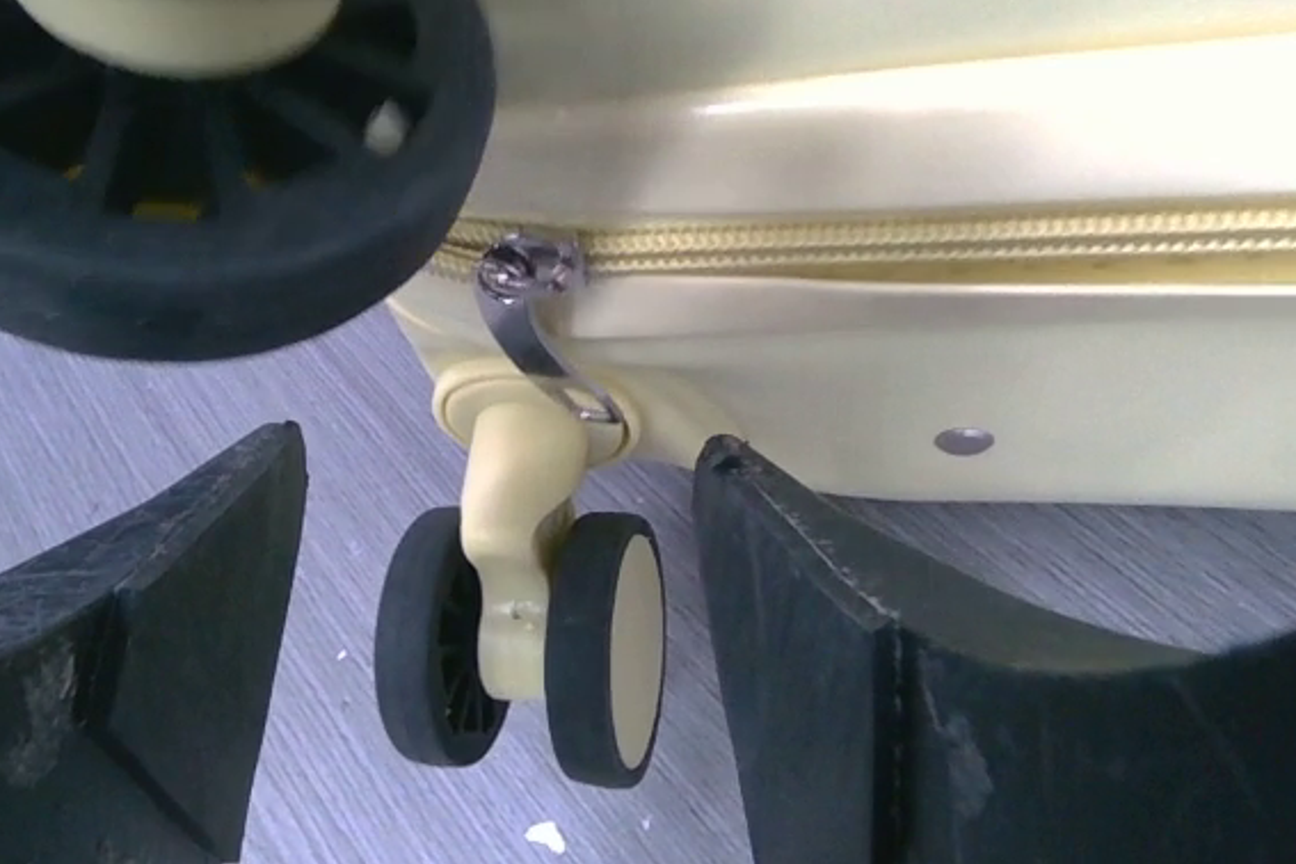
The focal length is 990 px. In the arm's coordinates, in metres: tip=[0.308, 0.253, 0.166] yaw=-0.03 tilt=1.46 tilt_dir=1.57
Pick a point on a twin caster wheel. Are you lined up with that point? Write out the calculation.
Twin caster wheel: at (602, 666)
Going straight down, the gripper lands at: (494, 456)
Gap right in the picture ≈ 0.006 m
Gap up in the picture ≈ -0.020 m
Picture right, in the arm's axes = (cos(yaw), sin(yaw)) = (cos(-0.03), sin(-0.03)) = (1.000, -0.030)
Picture up, in the arm's axes = (-sin(yaw), cos(yaw)) = (0.030, 1.000)
Move = gap right × picture right + gap up × picture up = 0.006 × (1.000, -0.030) + (-0.020) × (0.030, 1.000) = (0.005, -0.020) m
Goal = tip + move = (0.308, 0.253) + (0.005, -0.020) = (0.313, 0.233) m
Distance to move = √(0.005² + (-0.020)²) = 0.021 m
Lined up (within 0.02 m)? 0.021 ≥ 0.02, so no
